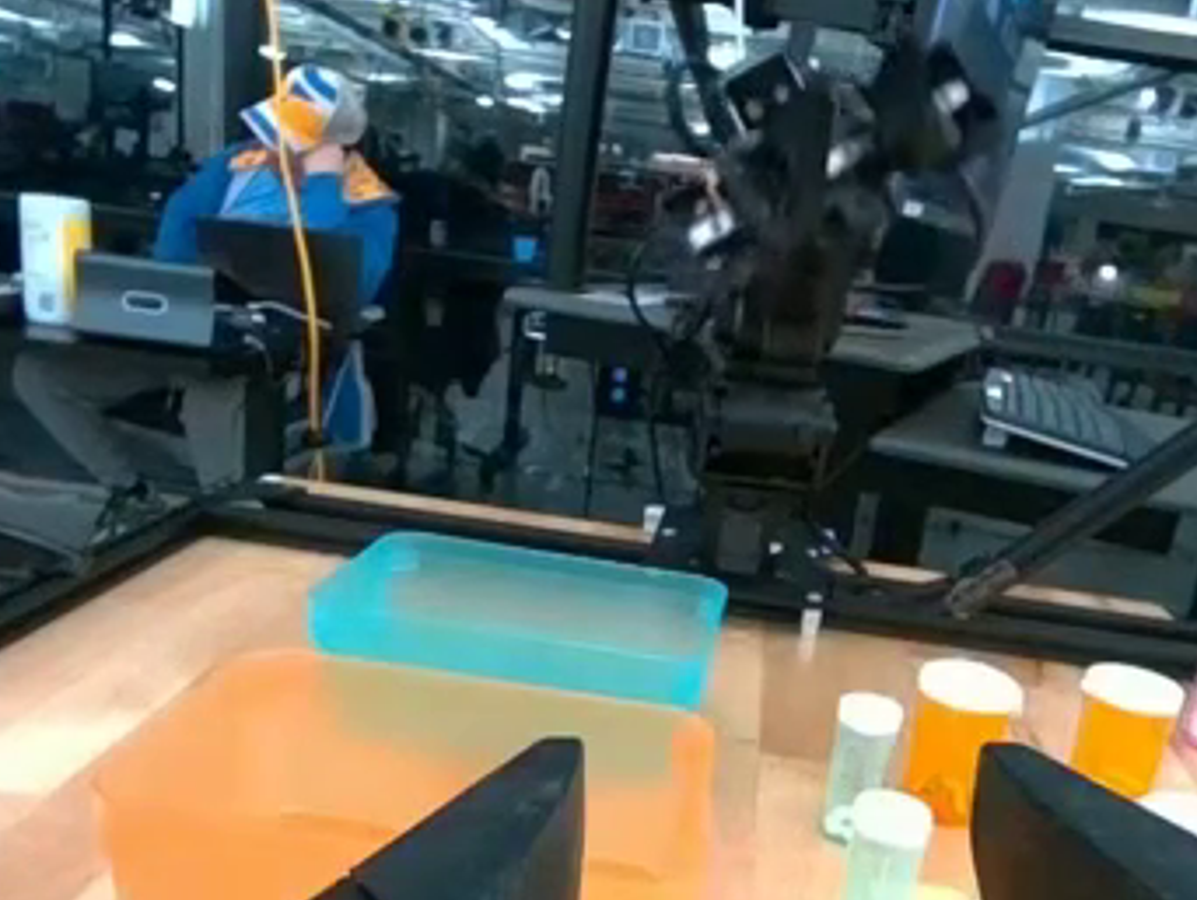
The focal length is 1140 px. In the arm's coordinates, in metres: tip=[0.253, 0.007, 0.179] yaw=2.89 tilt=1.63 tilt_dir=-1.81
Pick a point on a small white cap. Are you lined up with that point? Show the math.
Small white cap: pixel (894, 821)
Going straight down, the gripper lands: below the image
Offset right in the image ≈ 0.084 m
Offset up in the image ≈ 0.259 m
Image right, in the arm's axes = (cos(yaw), sin(yaw)) = (cos(2.89), sin(2.89)) = (-0.969, 0.249)
Image up, in the arm's axes = (-sin(yaw), cos(yaw)) = (-0.249, -0.969)
Move = offset right × image right + offset up × image up = 0.084 × (-0.969, 0.249) + 0.259 × (-0.249, -0.969) = (-0.146, -0.230) m
Target = tip + move = (0.253, 0.007) + (-0.146, -0.230) = (0.107, -0.223) m
Length of the move = √((-0.146)² + (-0.230)²) = 0.272 m
Lined up (within 0.02 m)? 0.272 ≥ 0.02, so no
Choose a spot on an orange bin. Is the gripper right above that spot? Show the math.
Orange bin: pixel (316, 747)
Going straight down, the gripper lands: below the image
Offset right in the image ≈ -0.133 m
Offset up in the image ≈ 0.315 m
Image right, in the arm's axes = (cos(yaw), sin(yaw)) = (cos(2.89), sin(2.89)) = (-0.969, 0.249)
Image up, in the arm's axes = (-sin(yaw), cos(yaw)) = (-0.249, -0.969)
Move = offset right × image right + offset up × image up = -0.133 × (-0.969, 0.249) + 0.315 × (-0.249, -0.969) = (0.050, -0.338) m
Target = tip + move = (0.253, 0.007) + (0.050, -0.338) = (0.303, -0.331) m
Length of the move = √(0.050² + (-0.338)²) = 0.342 m
Lined up (within 0.02 m)? 0.342 ≥ 0.02, so no
